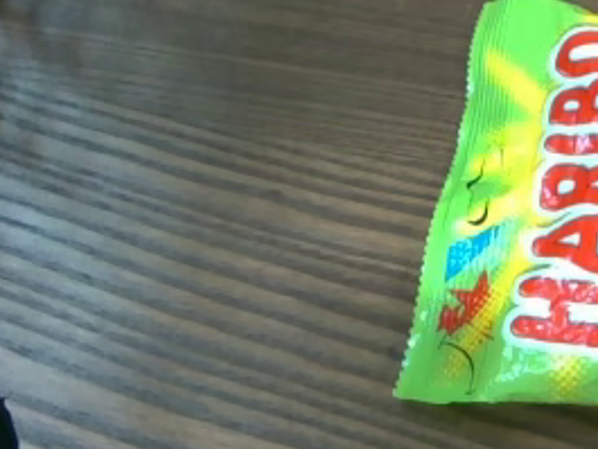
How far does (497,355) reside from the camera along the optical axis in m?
0.178

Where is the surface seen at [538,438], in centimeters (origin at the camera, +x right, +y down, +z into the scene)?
(6.4, 5.7, 19.2)

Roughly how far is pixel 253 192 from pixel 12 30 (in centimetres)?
10.0

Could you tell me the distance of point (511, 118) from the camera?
214mm

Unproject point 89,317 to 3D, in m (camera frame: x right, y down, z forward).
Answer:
(-0.056, 0.025, 0.210)

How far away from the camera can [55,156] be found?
0.753 feet

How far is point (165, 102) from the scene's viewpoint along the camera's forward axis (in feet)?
0.772

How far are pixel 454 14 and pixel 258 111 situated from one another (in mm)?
78

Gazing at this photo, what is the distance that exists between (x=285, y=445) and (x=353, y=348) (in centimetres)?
3.0

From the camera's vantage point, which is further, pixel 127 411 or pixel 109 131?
pixel 109 131

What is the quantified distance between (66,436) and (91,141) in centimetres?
8.5

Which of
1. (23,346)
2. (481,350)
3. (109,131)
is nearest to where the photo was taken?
(481,350)

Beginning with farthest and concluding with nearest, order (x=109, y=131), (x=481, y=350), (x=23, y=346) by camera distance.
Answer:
(x=109, y=131)
(x=23, y=346)
(x=481, y=350)

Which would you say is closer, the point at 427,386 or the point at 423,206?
the point at 427,386

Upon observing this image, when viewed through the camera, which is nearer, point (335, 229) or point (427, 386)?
point (427, 386)

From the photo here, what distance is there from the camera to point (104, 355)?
0.206 metres

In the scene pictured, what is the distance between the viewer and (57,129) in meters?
0.233

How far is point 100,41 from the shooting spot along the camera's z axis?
24.6 centimetres

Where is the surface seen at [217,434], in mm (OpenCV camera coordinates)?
(-20, 53, 197)

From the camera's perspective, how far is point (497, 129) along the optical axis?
0.710 ft

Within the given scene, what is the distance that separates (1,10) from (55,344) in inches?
4.59

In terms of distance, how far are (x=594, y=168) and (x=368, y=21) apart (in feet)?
0.315

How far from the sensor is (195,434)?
197mm
